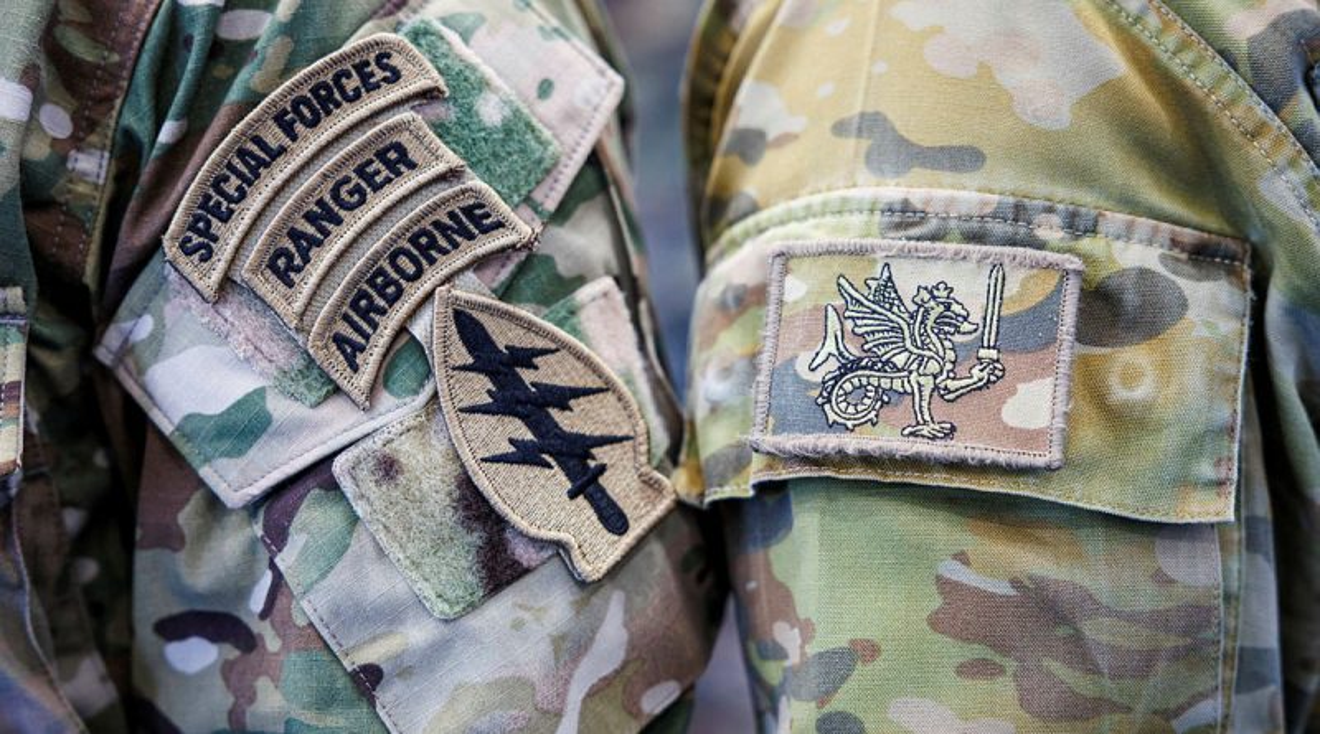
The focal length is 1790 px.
What depth would a depth sensor at the camera report for pixel x=477, y=522?

About 431mm.

How far is the arrowhead shaped patch at x=545, y=431 from where the picture was taken?

About 438mm.

What's the camera's distance to pixel x=180, y=193?

About 431mm.

What's the depth of pixel x=76, y=269 in this frame?

About 440mm.

Tell me the distance between the camera and pixel x=114, y=7.

About 431mm.

distance the arrowhead shaped patch at x=545, y=431 and pixel x=76, y=269

About 122mm.

Based on this photo, what's the distance between pixel x=180, y=193 and pixel x=477, y=522?

About 107mm.

